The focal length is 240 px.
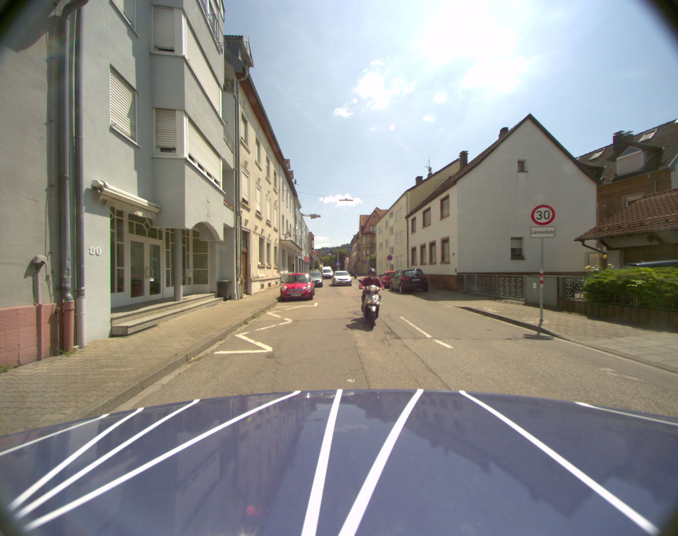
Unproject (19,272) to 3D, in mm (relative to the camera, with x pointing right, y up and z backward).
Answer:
(-4867, -22, -3615)

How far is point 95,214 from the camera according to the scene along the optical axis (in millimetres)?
4762

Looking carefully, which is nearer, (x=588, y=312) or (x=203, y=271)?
(x=588, y=312)

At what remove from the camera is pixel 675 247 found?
10603mm

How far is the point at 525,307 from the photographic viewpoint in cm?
893

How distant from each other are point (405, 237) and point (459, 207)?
10.9m

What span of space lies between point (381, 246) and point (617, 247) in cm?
2791

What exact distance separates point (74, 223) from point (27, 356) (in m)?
2.22

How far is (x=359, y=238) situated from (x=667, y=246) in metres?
62.3

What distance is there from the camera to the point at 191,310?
8.02 m

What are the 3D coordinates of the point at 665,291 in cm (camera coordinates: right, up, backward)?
(760, -48, -556)

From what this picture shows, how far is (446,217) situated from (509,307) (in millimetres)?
8643

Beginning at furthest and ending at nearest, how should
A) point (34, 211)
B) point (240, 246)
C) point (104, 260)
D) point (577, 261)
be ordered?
1. point (577, 261)
2. point (240, 246)
3. point (104, 260)
4. point (34, 211)

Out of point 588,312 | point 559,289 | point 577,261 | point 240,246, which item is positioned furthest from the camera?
point 577,261

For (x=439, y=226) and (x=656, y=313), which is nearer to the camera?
(x=656, y=313)

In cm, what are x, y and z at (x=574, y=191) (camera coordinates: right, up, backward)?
(1536, 518, -1565)

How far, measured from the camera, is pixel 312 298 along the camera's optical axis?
13712 mm

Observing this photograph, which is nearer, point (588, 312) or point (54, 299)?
point (54, 299)

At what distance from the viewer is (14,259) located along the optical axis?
3.58 metres

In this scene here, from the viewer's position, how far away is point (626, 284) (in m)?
6.17

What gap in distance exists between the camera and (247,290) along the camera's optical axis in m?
13.5

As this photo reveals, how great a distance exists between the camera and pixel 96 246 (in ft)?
15.8

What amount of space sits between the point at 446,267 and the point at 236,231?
526 inches
